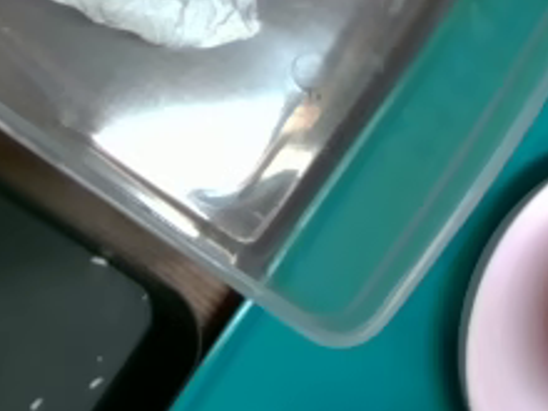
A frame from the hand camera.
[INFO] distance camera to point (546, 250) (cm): 39.9
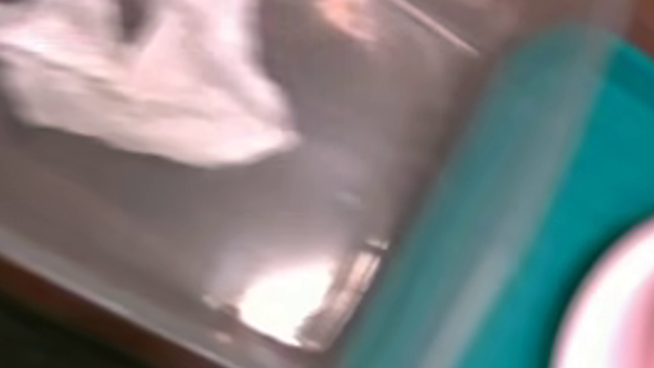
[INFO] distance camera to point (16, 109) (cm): 32.7
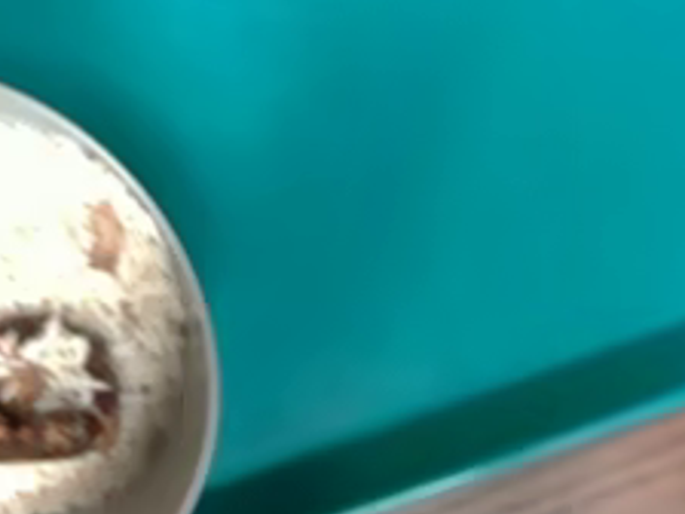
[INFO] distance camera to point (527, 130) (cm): 22.1
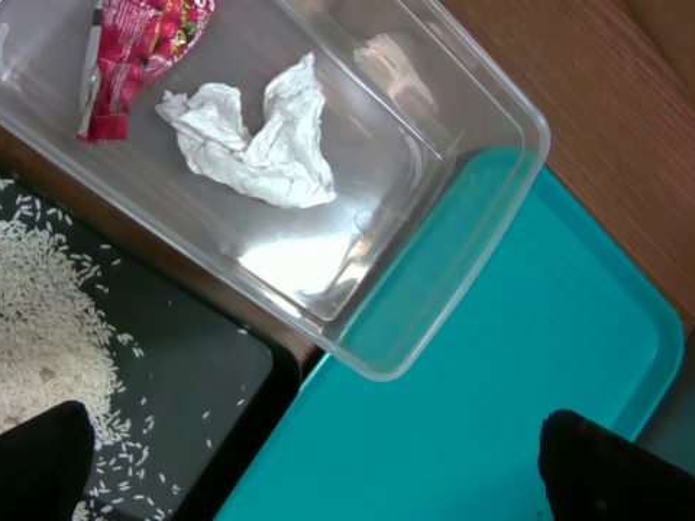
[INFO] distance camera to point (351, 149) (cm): 34.8
